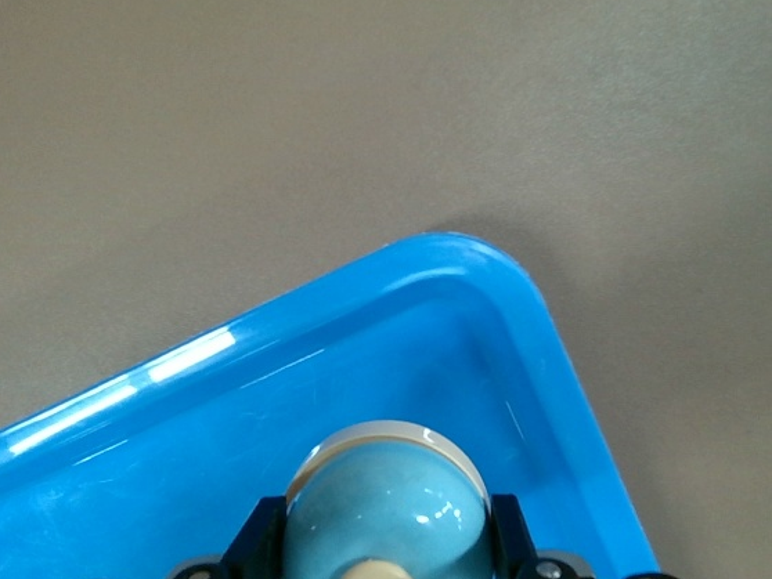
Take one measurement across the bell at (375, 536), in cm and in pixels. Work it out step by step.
True size ≈ 5.3 cm
Edge pixels: (284, 536), (490, 536)
Size in pixels = 490 − 284 = 206 px
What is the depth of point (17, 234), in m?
0.20
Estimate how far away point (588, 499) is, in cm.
18.2
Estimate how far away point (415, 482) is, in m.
0.13
